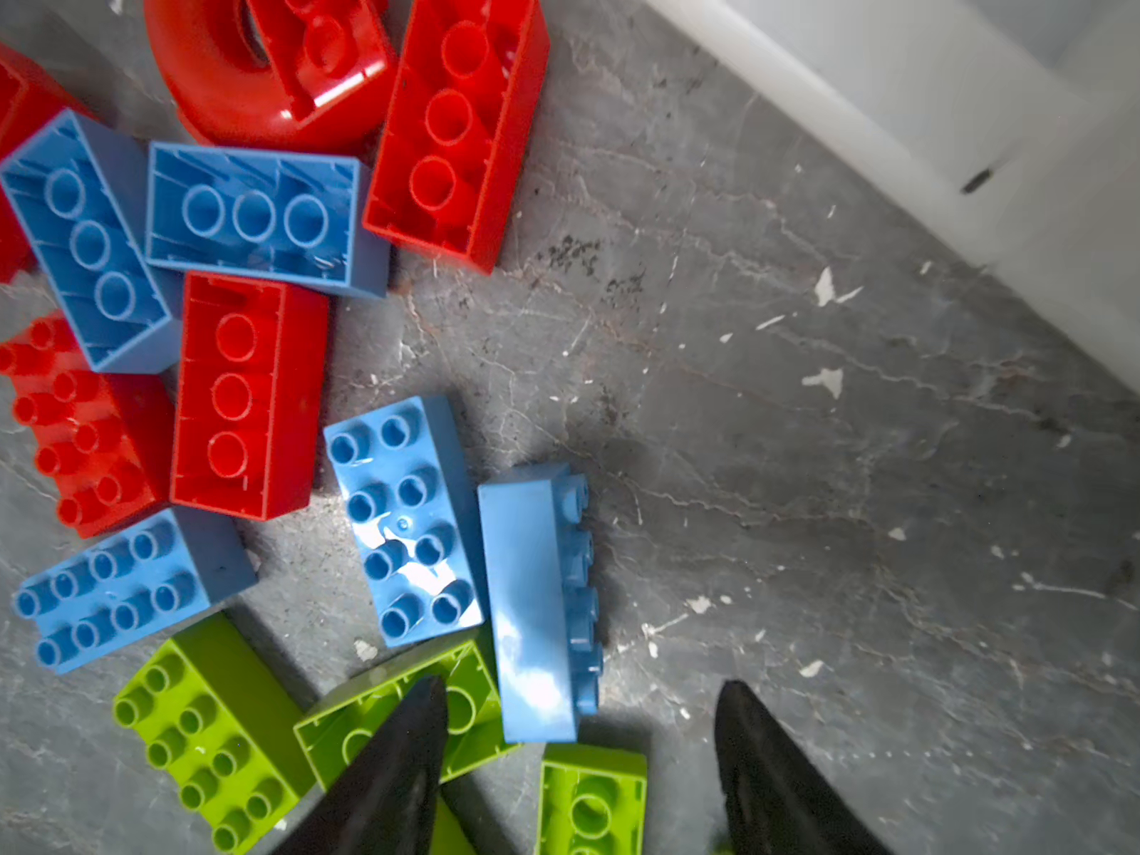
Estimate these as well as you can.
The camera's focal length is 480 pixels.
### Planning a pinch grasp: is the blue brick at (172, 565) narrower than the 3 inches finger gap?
Yes.

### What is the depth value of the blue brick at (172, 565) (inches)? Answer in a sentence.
The blue brick at (172, 565) lies at roughly 5.9 inches from the camera.

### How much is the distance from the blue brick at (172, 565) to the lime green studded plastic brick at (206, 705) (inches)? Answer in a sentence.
Between the blue brick at (172, 565) and the lime green studded plastic brick at (206, 705), the distance is 1.7 inches.

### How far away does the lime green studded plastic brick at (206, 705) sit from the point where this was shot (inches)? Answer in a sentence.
The picture puts the lime green studded plastic brick at (206, 705) at a depth of 5.9 inches.

